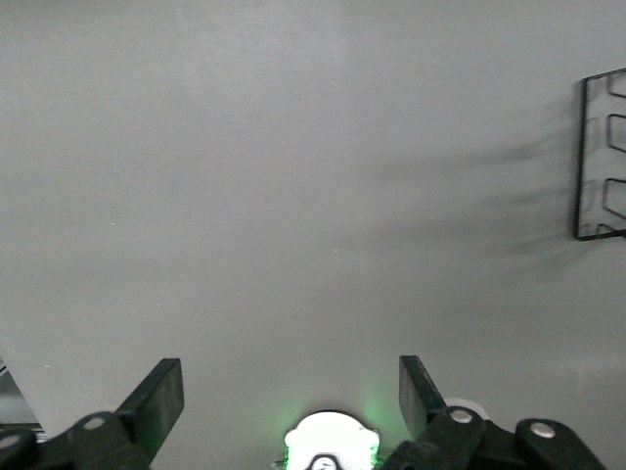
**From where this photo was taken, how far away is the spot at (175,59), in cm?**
52.1

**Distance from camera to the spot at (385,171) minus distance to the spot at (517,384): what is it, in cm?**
-11.8

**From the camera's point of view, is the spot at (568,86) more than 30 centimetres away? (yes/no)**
yes

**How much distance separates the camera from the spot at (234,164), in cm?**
57.0

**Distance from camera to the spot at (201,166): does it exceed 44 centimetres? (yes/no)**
yes

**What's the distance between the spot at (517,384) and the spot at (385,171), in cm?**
45.4

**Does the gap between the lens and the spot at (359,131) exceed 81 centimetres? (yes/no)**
no

